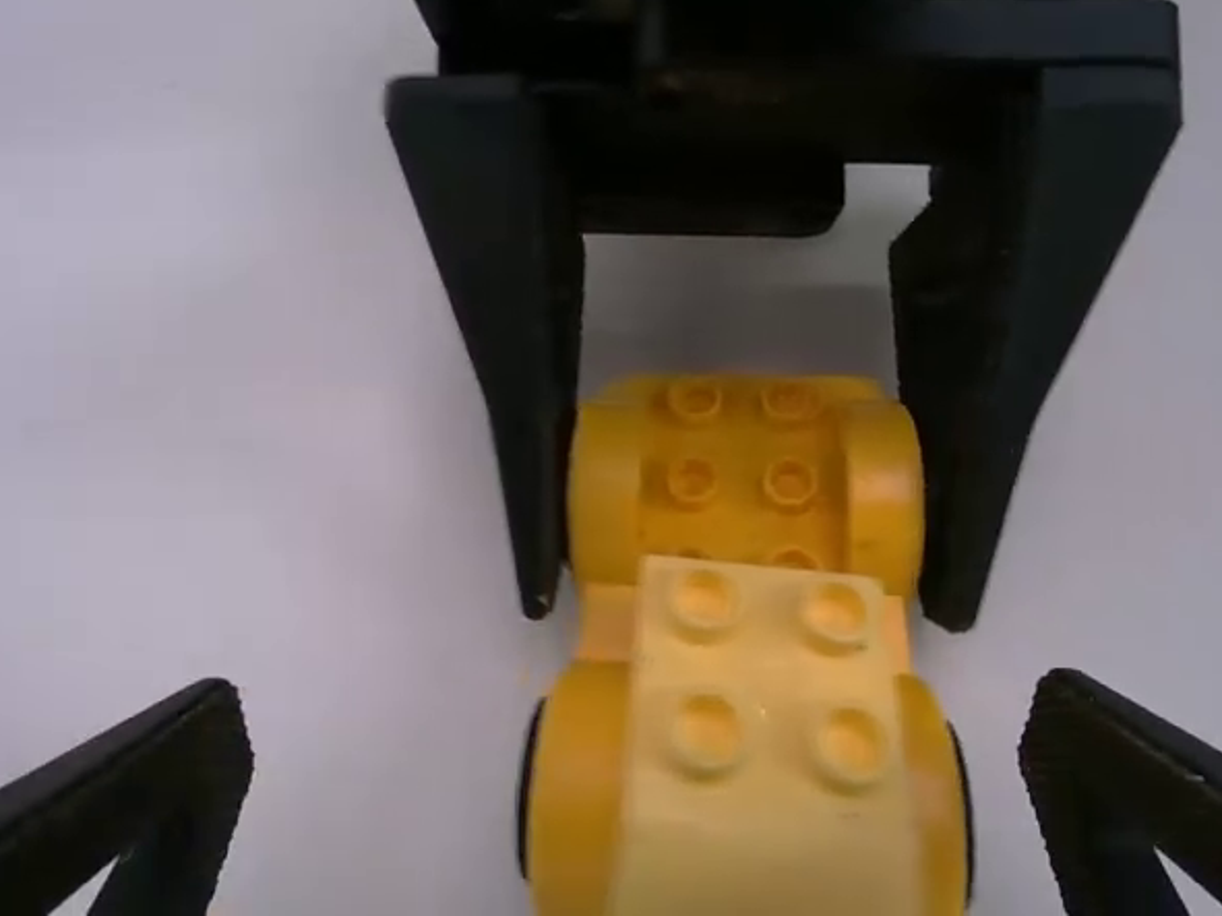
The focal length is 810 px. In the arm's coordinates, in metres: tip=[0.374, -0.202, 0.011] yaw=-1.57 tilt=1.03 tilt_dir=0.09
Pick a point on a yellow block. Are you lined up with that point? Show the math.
Yellow block: pixel (770, 836)
Going straight down, the gripper lands at: (642, 726)
Gap right in the picture ≈ 0.014 m
Gap up in the picture ≈ -0.012 m
Picture right, in the arm's axes = (cos(yaw), sin(yaw)) = (cos(-1.57), sin(-1.57)) = (0.001, -1.000)
Picture up, in the arm's axes = (-sin(yaw), cos(yaw)) = (1.000, 0.001)
Move = gap right × picture right + gap up × picture up = 0.014 × (0.001, -1.000) + (-0.012) × (1.000, 0.001) = (-0.012, -0.014) m
Goal = tip + move = (0.374, -0.202) + (-0.012, -0.014) = (0.362, -0.216) m
Distance to move = √((-0.012)² + (-0.014)²) = 0.018 m
Lined up (within 0.02 m)? 0.018 < 0.02, so yes
